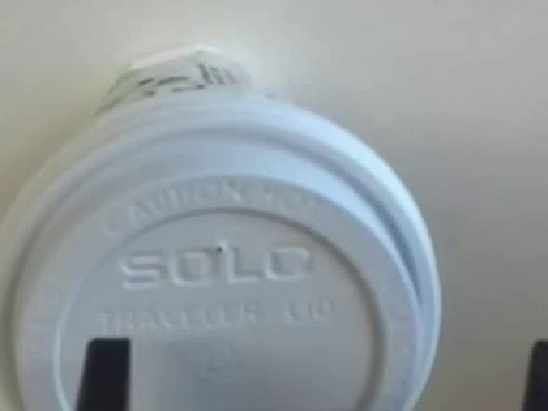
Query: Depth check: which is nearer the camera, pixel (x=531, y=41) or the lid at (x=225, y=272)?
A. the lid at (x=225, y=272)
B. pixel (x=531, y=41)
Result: A
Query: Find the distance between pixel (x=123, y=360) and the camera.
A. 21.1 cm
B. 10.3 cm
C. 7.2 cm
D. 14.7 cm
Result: D
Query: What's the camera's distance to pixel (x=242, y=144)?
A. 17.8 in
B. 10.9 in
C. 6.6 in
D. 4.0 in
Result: C
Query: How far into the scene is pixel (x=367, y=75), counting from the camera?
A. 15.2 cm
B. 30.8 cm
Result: B
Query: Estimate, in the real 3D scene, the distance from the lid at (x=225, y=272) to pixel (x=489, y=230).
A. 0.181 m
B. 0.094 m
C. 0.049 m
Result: A
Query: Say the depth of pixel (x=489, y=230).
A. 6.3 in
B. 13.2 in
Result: B
